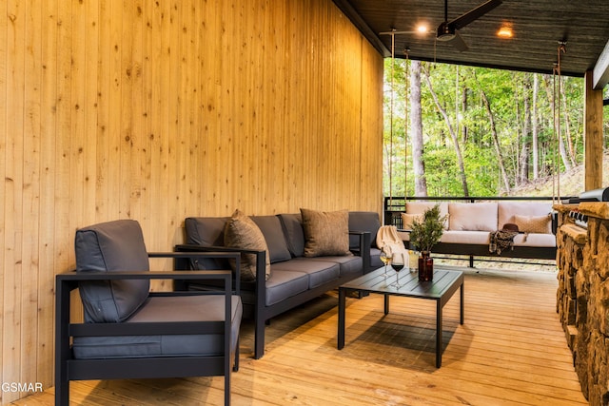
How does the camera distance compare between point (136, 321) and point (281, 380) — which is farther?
point (281, 380)

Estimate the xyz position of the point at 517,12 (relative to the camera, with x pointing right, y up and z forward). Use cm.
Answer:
(240, 215, 471)

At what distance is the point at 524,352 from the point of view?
2738 mm

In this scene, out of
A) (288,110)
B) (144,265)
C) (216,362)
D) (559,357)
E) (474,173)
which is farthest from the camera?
(474,173)

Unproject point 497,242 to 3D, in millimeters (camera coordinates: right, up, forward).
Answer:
(2474, -513, 5371)

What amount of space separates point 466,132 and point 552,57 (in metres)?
6.19

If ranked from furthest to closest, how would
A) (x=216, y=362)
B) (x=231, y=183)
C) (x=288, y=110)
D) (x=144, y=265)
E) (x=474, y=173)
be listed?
(x=474, y=173), (x=288, y=110), (x=231, y=183), (x=144, y=265), (x=216, y=362)

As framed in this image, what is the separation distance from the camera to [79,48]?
2.27 metres

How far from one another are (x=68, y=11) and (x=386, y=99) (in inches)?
440

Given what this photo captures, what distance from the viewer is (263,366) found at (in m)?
2.43

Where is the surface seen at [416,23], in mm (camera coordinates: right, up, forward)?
(1520, 2445, 5688)

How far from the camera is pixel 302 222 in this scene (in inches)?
161

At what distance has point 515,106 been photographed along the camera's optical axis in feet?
37.3

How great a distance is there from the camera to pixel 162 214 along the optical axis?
284cm

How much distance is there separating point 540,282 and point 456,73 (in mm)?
8081

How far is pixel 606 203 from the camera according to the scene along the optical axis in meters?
1.45

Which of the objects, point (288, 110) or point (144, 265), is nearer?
point (144, 265)

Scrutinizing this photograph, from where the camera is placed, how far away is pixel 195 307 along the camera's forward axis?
198 centimetres

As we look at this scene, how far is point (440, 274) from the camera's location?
3389 mm

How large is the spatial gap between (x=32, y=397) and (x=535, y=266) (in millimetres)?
9698

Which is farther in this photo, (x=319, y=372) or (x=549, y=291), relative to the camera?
(x=549, y=291)

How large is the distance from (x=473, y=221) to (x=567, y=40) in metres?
2.60

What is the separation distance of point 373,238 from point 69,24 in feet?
12.0
